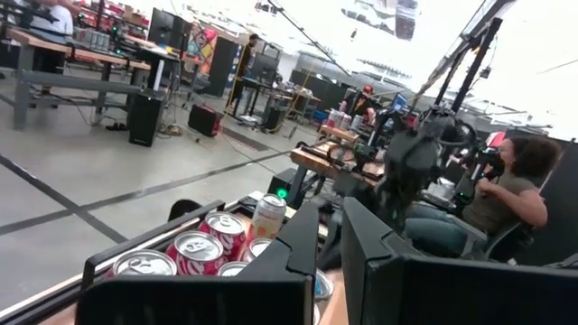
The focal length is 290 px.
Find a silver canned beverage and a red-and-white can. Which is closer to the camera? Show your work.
Silver canned beverage: pixel (267, 216), depth ~ 62.5 cm
Red-and-white can: pixel (195, 249), depth ~ 32.0 cm
Comparison: 32.0 < 62.5
Answer: red-and-white can
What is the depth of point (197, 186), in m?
2.934
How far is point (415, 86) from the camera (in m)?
5.056
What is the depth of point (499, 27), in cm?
147.3
